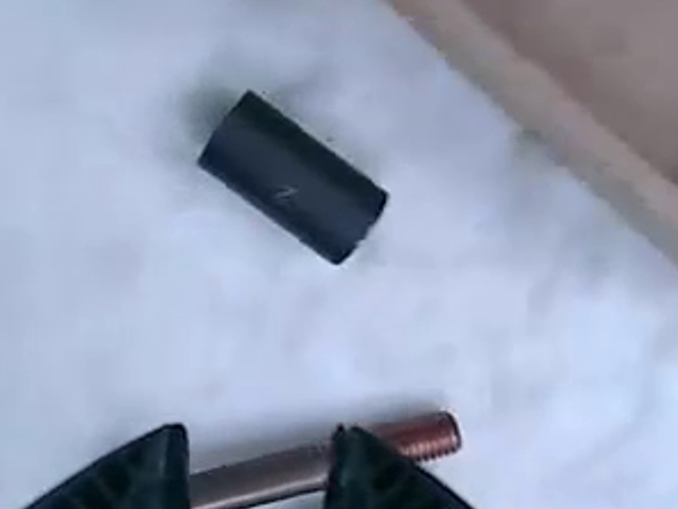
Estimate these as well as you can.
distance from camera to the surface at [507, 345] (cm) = 21.7
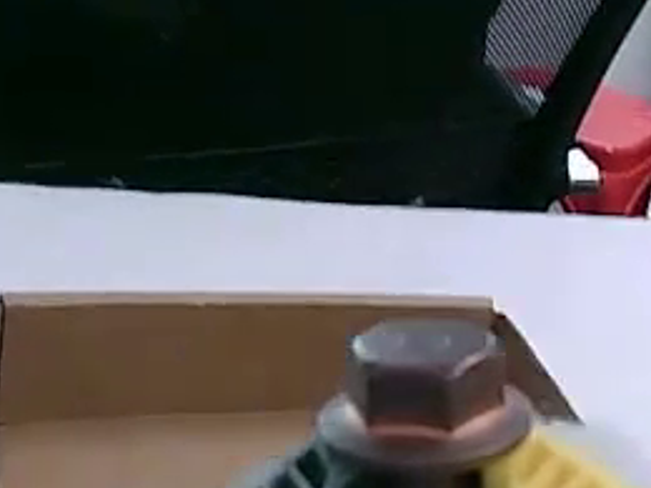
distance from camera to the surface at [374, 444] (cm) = 11.0
